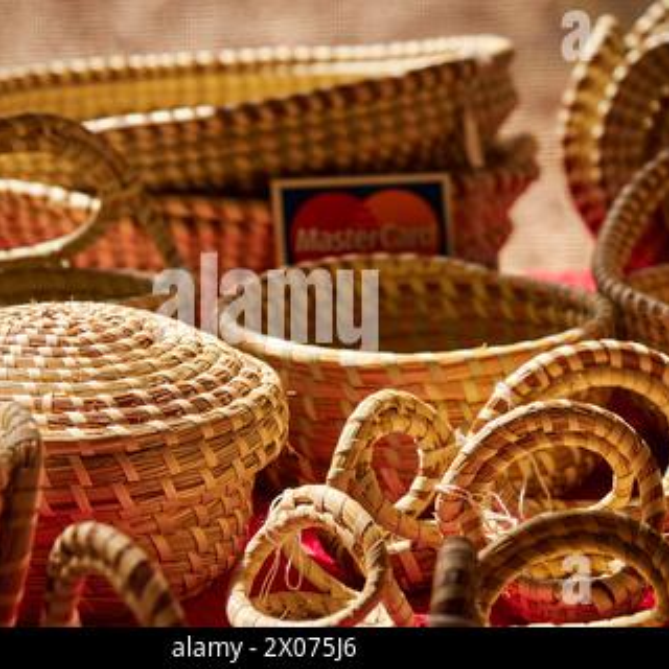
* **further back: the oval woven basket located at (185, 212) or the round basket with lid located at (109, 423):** oval woven basket
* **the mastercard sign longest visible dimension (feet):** 0.4
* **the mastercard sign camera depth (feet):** 5.3
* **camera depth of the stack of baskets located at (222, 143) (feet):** 5.3
